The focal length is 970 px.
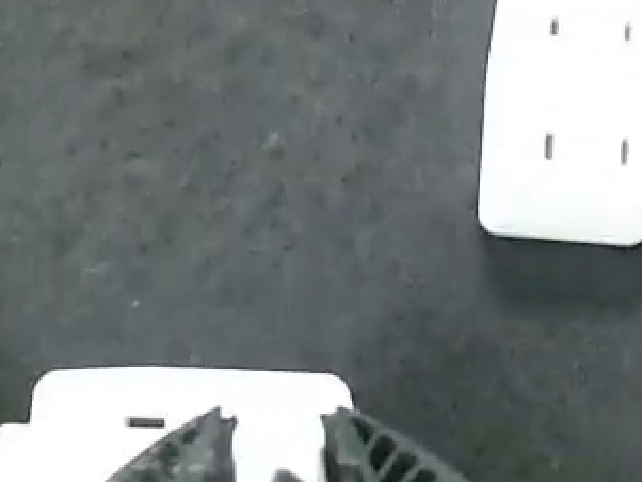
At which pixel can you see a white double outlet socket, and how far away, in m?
[579, 84], 0.155 m

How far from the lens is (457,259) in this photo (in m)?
0.168

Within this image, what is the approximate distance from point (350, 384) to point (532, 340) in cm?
3.2

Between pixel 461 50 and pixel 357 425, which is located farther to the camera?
pixel 461 50

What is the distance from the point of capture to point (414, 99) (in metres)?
0.178

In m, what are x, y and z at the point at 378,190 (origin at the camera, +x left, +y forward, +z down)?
(-0.010, 0.173, -0.009)

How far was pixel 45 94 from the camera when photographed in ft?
0.605

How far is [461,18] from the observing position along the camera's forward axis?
0.595 ft

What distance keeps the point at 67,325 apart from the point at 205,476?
6.6cm

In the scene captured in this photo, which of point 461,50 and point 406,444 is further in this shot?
point 461,50

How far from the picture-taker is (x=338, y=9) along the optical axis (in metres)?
0.184

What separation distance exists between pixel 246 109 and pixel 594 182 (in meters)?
0.065

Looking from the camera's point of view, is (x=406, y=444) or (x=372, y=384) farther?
(x=372, y=384)

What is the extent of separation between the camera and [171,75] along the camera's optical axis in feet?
0.601

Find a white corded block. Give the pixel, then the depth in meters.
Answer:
[94,451], 0.141 meters

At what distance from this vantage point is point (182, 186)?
17.7 cm

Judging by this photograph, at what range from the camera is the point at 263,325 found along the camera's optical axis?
0.551 feet

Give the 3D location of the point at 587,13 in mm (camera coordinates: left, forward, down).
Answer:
(-43, 159, -37)

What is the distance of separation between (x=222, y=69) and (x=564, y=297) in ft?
0.245
